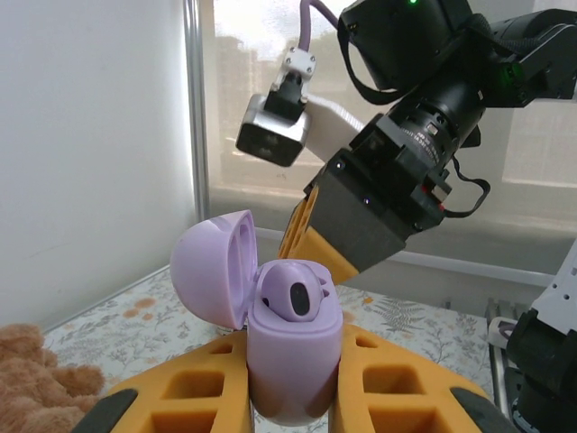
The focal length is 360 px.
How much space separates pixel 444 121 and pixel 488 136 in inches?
23.20

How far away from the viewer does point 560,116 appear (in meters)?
0.663

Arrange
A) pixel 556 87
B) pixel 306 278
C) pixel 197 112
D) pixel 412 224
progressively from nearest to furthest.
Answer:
pixel 306 278, pixel 412 224, pixel 556 87, pixel 197 112

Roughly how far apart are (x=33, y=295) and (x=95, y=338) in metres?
0.152

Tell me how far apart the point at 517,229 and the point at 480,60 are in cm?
62.9

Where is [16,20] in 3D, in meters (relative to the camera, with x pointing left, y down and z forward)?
(0.431, -0.315, 0.566)

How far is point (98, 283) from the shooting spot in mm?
767

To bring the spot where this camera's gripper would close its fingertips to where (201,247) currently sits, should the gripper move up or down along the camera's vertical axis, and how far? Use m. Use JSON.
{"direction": "up", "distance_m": 0.029}

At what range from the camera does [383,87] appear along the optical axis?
9.59 inches

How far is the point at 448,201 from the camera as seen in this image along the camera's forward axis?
0.781 metres

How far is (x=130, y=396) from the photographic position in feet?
0.203

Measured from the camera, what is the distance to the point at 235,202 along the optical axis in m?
1.016

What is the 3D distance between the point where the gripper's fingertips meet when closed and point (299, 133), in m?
0.155

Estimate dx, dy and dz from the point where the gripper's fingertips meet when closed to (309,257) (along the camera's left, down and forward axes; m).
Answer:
(-0.011, -0.014, 0.093)

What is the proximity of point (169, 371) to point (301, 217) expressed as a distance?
16.2 centimetres

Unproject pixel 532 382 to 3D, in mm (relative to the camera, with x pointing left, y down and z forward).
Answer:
(-298, 200, 422)

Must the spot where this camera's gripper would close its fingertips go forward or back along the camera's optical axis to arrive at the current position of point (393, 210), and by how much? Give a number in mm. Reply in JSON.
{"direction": "forward", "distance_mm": 108}

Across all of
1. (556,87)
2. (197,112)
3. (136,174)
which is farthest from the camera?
(197,112)

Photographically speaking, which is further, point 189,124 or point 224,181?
point 224,181

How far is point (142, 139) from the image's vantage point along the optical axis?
81.8 cm

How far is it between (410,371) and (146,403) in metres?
0.050

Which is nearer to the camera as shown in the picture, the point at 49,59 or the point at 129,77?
the point at 49,59

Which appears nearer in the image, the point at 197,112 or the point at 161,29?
the point at 161,29

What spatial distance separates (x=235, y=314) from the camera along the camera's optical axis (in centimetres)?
7.3

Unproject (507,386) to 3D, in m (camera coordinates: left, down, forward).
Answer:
(-0.322, 0.246, 0.509)

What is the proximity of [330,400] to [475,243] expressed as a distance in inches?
31.93

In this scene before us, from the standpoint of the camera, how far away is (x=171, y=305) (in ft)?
2.360
